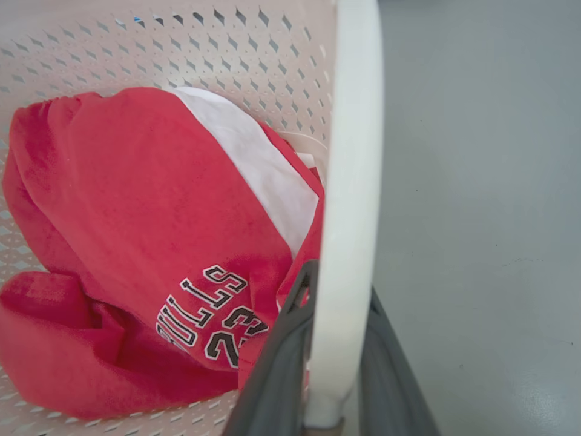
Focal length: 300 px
- pixel x=74, y=250 to pixel x=123, y=354 straight line (centimetres): 6.5
- pixel x=426, y=74 depth (centimetres): 21.4
- distance from camera to pixel x=516, y=324 (centimetres): 17.3
- closer to camera (pixel x=74, y=250 vs pixel x=411, y=118): pixel x=74, y=250
- pixel x=479, y=329 camera distance (centimetres): 18.0
